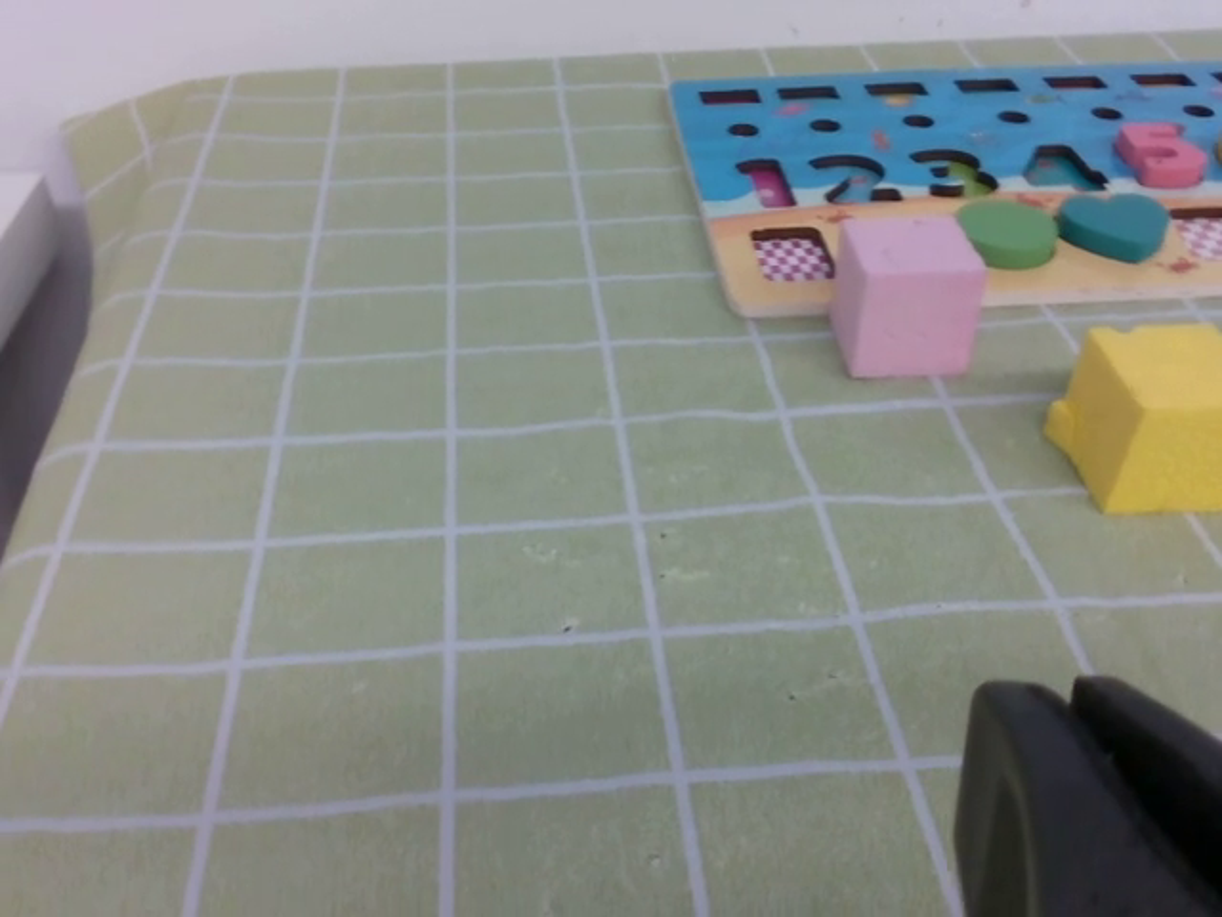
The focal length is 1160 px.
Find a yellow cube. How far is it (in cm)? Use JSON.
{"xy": [1135, 421], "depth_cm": 29.9}
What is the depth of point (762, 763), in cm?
25.3
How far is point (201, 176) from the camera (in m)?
0.48
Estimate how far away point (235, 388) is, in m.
0.36
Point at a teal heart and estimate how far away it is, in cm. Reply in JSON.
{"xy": [1121, 228], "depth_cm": 42.5}
